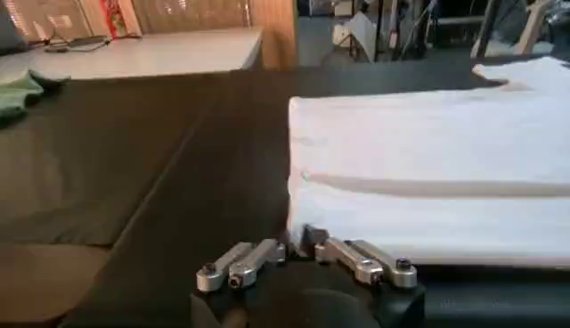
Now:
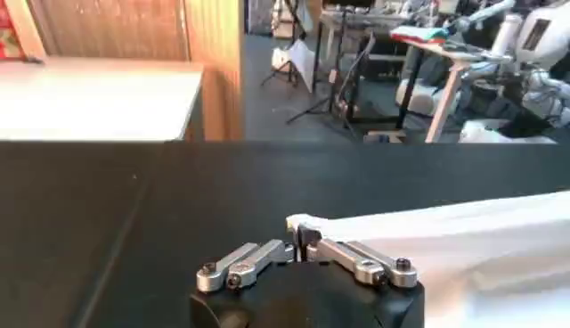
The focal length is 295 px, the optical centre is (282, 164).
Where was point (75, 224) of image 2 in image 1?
[172, 110]
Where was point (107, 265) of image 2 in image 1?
[194, 126]
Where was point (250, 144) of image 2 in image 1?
[299, 67]
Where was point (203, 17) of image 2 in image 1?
out of view
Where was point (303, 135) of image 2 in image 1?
hidden
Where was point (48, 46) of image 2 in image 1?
[143, 27]
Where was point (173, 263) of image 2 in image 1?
[237, 125]
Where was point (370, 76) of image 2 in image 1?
[439, 42]
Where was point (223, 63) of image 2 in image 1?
[279, 22]
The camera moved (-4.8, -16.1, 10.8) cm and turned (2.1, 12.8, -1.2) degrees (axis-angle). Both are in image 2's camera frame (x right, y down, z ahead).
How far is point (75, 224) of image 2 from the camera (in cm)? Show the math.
In image 1: (172, 110)
Lens distortion: small
Without the rotation = (172, 110) rotated by (-2.1, -12.8, 1.2) degrees = (91, 112)
Disparity in y = 112 − 224 = -112 px
Pixels from centre = 112 − 164 = -52 px
Depth = (focal length × move down − pixels from centre × move ahead) / disparity = (295 × (-16.1) − (-52) × 10.8) / (-112) = (-4749.5 − (-561.6)) / (-112) = -4187.9 / (-112) = 37.4 cm
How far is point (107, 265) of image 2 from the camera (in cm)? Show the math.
In image 1: (194, 126)
Lens distortion: small
Without the rotation = (194, 126) rotated by (-2.1, -12.8, 1.2) degrees = (117, 131)
Disparity in y = 131 − 265 = -134 px
Pixels from centre = 131 − 164 = -33 px
Depth = (focal length × move down − pixels from centre × move ahead) / disparity = (295 × (-16.1) − (-33) × 10.8) / (-134) = (-4749.5 − (-356.4)) / (-134) = -4393.1 / (-134) = 32.8 cm
